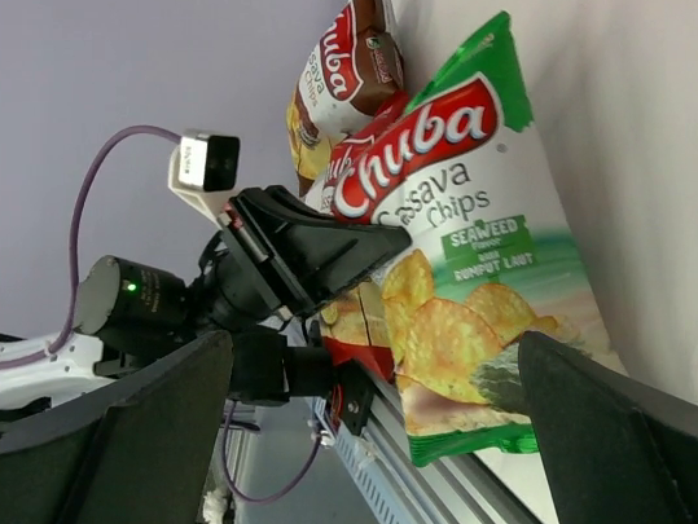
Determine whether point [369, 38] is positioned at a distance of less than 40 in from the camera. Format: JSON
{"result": true}
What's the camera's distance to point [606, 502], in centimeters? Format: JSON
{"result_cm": 9}
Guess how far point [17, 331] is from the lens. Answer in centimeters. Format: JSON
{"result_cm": 80}
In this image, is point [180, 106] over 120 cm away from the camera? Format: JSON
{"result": false}
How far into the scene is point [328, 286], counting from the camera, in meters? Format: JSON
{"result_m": 0.36}
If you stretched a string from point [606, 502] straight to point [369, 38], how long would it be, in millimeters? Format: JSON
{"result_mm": 532}
